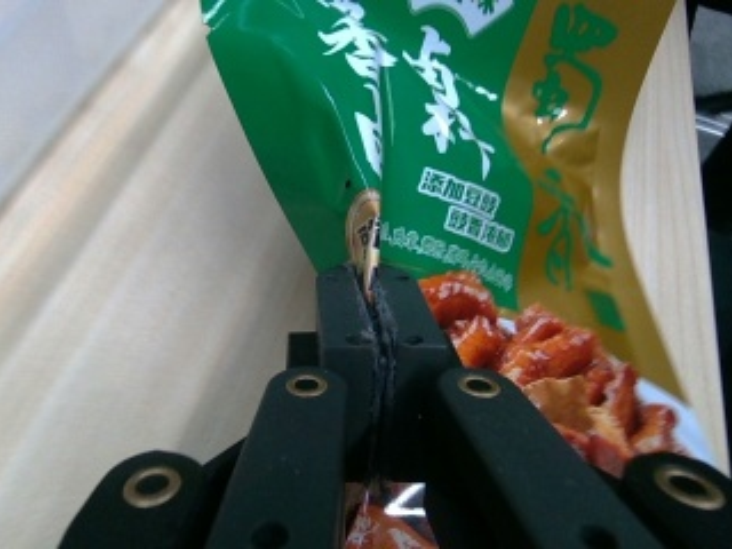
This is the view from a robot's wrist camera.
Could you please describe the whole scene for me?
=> A black gripper is pinching a shiny green and gold food packet with white Chinese writing and a picture of reddish-brown, glazed pieces of food. The packet is creased where the jaws hold it. Behind it is a pale surface with a wood-like grain, and there are some dark, blurry things at the right edge.
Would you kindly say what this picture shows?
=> It shows the black jaws of a gripper closed on a green and gold food packet above a pale, wood-like surface.
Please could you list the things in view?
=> A food packet, a black gripper and a pale wood-like surface.
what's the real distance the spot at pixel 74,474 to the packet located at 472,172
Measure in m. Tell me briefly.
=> Just about 0.13 meters.
